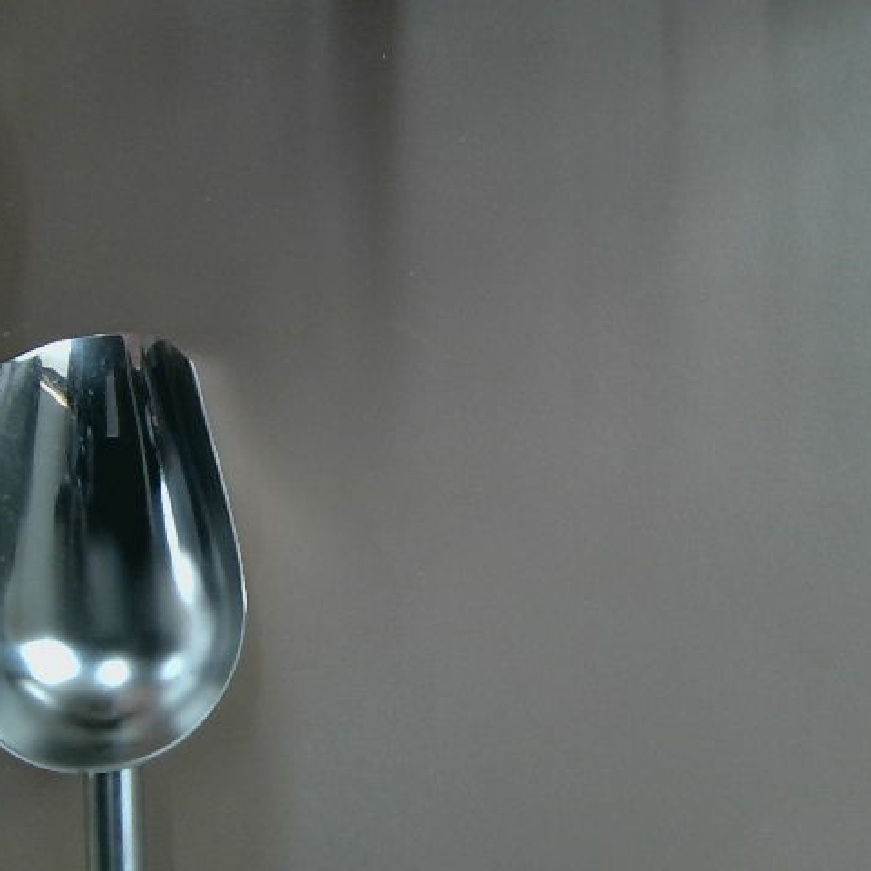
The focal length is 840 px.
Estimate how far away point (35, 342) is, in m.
0.310
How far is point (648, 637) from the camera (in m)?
0.332
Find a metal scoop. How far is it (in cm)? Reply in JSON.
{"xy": [100, 608], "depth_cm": 29.2}
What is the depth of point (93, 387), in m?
0.298
